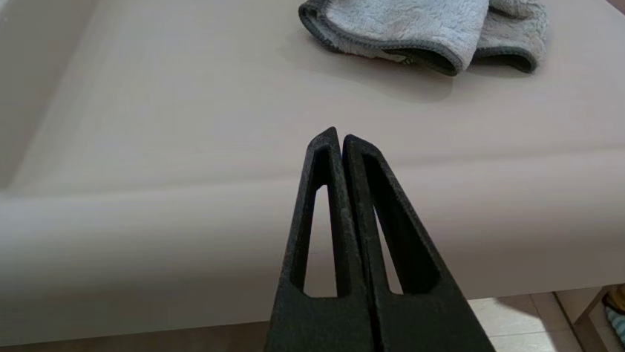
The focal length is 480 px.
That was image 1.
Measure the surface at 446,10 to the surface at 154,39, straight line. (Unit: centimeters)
approx. 18.4 cm
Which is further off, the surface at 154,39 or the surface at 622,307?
the surface at 622,307
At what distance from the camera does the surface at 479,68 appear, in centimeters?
approx. 28.5 cm
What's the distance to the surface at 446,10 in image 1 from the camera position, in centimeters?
approx. 25.8 cm
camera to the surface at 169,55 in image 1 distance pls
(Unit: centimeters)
approx. 29.6 cm
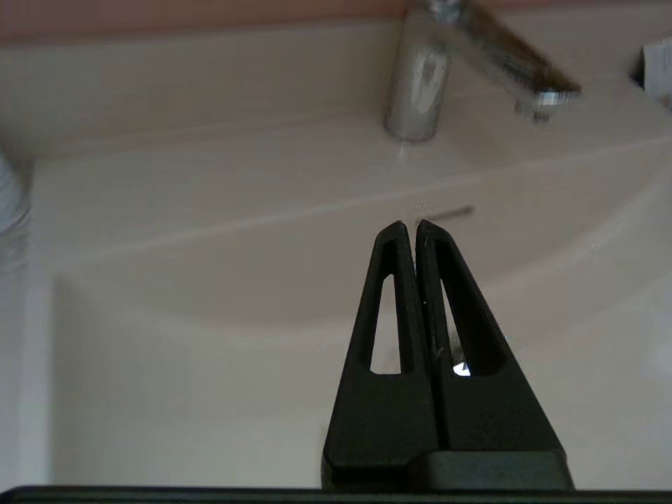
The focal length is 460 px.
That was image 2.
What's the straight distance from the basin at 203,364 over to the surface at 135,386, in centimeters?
approx. 5.7 cm
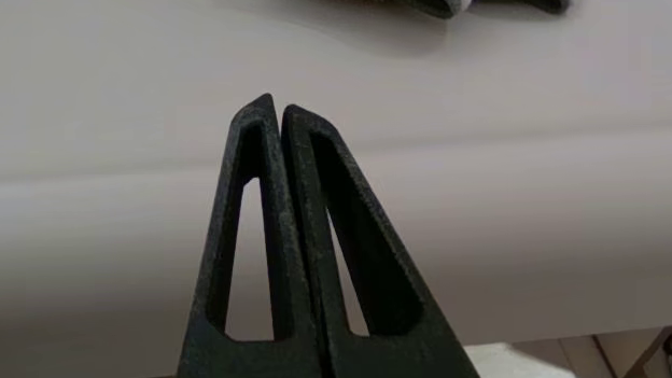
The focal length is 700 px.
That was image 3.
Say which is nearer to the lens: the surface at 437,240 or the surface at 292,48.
the surface at 437,240
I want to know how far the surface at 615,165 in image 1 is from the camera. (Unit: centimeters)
approx. 22.3 cm
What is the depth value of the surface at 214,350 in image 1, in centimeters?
approx. 98.4 cm
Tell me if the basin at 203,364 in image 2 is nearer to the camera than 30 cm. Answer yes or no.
no
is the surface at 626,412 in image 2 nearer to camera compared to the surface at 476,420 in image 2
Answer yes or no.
no
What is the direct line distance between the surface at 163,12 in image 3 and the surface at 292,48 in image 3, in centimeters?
approx. 5.7 cm
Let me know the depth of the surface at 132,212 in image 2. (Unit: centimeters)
approx. 35.5 cm
